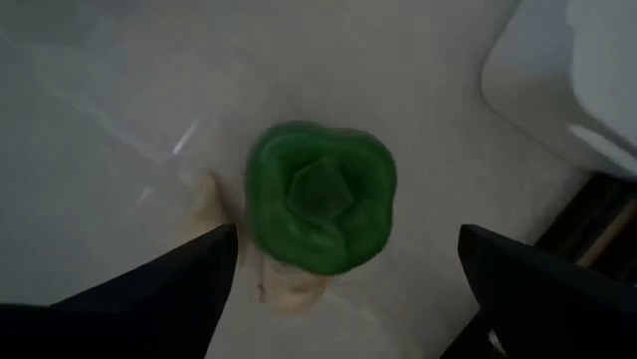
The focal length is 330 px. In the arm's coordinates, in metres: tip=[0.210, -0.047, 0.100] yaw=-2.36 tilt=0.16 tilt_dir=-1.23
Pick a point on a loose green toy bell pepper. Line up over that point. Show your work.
Loose green toy bell pepper: pixel (320, 194)
Where the gripper would land: (342, 213)
Error right in the image ≈ -0.008 m
Error up in the image ≈ 0.008 m
Image right, in the arm's axes = (cos(yaw), sin(yaw)) = (cos(-2.36), sin(-2.36)) = (-0.710, -0.704)
Image up, in the arm's axes = (-sin(yaw), cos(yaw)) = (0.704, -0.710)
Move = error right · image right + error up · image up = -0.008 · (-0.710, -0.704) + 0.008 · (0.704, -0.710) = (0.011, 0.000) m
Target = tip + move = (0.210, -0.047) + (0.011, 0.000) = (0.221, -0.047) m
Length of the move = √(0.011² + 0.000²) = 0.011 m
Lined up before moving (within 0.02 m)? 0.011 < 0.02, so yes
